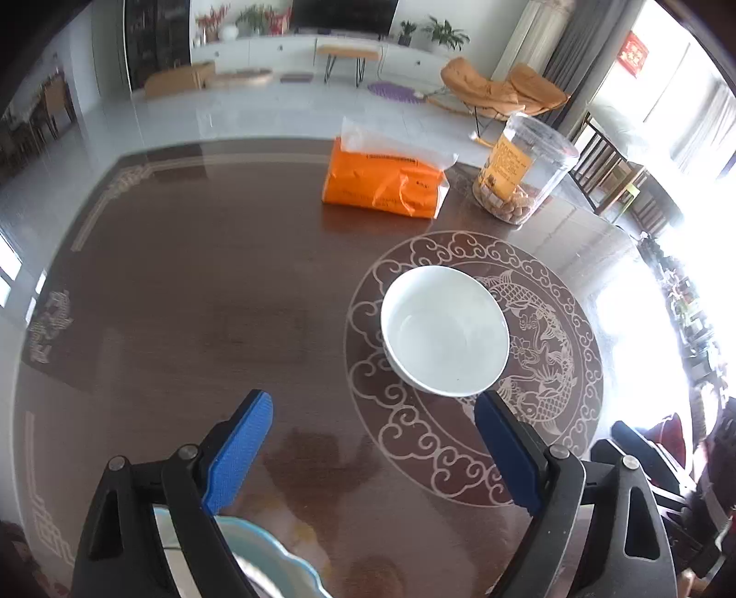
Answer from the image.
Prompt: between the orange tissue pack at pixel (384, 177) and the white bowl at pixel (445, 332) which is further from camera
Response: The orange tissue pack.

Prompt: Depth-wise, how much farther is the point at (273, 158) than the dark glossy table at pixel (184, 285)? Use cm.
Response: 11.1 cm.

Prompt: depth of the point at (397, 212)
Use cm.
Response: 33.4 cm.

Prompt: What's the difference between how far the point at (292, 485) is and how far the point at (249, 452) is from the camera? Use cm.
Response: 10.6 cm.

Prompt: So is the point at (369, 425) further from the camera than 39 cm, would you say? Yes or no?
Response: No.

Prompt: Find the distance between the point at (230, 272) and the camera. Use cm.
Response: 26.2 cm.

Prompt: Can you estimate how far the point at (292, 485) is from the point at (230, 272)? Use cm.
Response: 21.1 cm.

